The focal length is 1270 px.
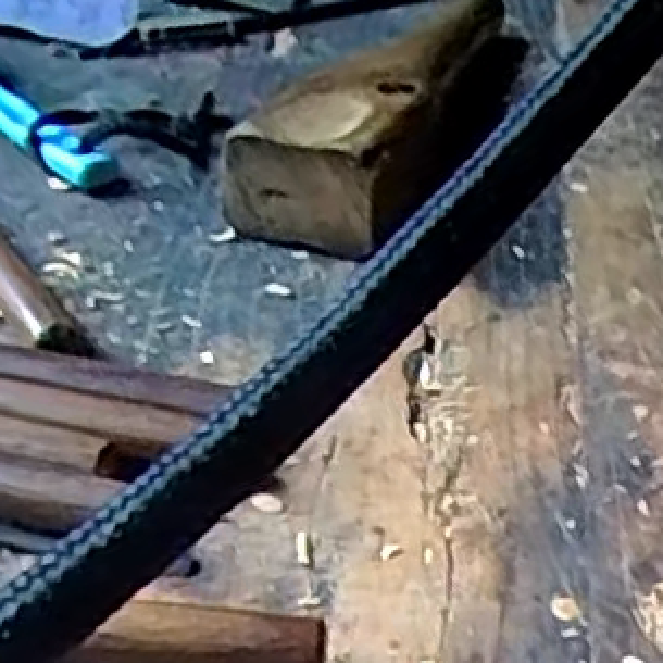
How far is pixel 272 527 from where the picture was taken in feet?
1.228

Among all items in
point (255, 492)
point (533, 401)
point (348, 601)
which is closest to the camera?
point (348, 601)

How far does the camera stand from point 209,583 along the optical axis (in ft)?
1.155

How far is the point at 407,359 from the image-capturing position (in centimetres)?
45.4

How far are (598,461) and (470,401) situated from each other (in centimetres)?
5.0

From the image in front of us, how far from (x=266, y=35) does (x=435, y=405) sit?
36.0cm

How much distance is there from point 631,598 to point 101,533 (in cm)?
15.2

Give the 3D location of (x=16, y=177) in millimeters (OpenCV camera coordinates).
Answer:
(-136, -66, 557)

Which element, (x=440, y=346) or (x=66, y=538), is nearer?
(x=66, y=538)

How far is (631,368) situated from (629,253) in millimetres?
91

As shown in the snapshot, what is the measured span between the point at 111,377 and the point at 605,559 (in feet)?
0.541

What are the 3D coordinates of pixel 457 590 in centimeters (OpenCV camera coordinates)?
(3.6, 7.3, 35.6)

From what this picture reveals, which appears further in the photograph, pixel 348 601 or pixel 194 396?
pixel 194 396

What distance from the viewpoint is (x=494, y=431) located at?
1.378 ft

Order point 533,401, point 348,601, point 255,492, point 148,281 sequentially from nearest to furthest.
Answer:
1. point 348,601
2. point 255,492
3. point 533,401
4. point 148,281

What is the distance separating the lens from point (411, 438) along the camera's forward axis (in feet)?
1.361

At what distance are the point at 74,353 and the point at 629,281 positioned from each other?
22.6 cm

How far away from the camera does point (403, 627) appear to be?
1.124ft

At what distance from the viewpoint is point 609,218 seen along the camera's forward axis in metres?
0.561

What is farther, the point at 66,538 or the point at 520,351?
the point at 520,351

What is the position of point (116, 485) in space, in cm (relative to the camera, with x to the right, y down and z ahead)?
(-6.1, 4.4, 35.9)

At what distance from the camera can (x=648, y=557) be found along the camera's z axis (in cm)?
37.3

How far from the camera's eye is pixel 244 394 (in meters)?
0.408
